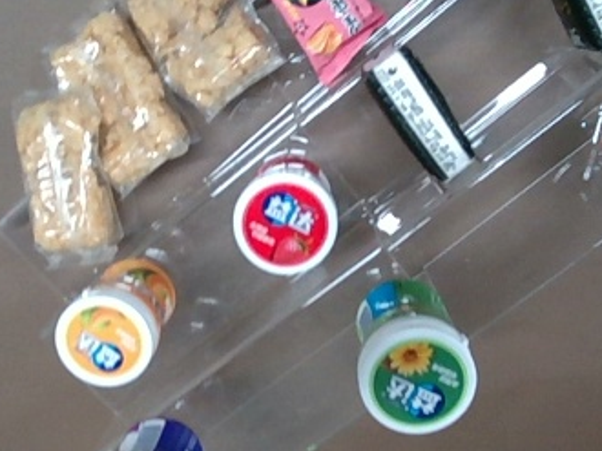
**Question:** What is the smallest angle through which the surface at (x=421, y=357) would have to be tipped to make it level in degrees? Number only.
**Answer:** 2

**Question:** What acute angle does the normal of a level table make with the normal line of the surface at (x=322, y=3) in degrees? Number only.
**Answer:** 4

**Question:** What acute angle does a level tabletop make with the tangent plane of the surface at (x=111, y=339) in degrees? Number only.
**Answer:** 2

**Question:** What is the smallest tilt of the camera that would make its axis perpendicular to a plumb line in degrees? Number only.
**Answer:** 77

